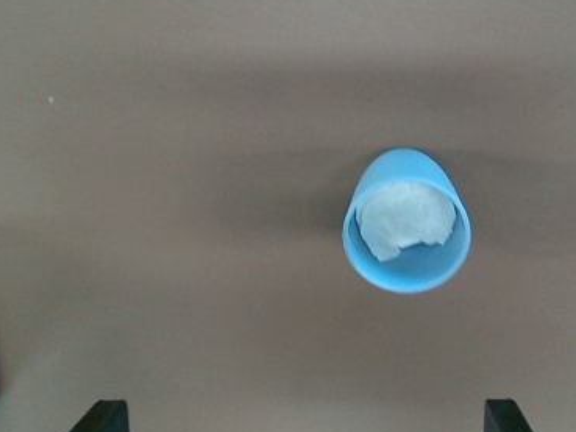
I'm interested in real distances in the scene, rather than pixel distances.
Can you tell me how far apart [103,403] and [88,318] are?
17.04 inches

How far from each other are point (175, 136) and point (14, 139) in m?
0.133

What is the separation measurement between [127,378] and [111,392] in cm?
2.5

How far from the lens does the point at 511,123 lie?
0.437 meters

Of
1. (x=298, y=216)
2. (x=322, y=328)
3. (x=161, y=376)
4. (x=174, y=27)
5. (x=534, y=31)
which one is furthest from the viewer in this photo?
(x=161, y=376)

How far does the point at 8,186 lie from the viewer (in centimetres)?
52.3

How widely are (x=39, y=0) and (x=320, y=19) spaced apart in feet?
0.685

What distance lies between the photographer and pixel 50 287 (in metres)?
0.557

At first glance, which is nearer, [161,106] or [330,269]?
[161,106]

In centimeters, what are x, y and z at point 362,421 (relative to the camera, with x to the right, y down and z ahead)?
(7.0, 19.1, 56.6)

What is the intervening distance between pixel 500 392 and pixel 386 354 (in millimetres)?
108

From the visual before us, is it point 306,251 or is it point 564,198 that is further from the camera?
point 306,251

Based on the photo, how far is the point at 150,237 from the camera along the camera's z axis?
1.712 ft

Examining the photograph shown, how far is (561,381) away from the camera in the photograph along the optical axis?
20.36 inches

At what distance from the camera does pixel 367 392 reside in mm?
551

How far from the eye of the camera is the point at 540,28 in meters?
0.407

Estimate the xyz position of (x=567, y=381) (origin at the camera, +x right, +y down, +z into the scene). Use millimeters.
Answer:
(246, 146, 516)

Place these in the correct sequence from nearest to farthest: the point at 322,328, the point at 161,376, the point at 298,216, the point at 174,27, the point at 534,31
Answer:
the point at 534,31 < the point at 174,27 < the point at 298,216 < the point at 322,328 < the point at 161,376

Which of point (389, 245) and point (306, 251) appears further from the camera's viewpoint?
point (306, 251)

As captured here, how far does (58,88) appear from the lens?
0.481m

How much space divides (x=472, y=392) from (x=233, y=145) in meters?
0.303

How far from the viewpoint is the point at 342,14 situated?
16.76 inches

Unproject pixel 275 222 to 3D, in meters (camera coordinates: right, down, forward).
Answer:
(-0.009, 0.005, 0.498)
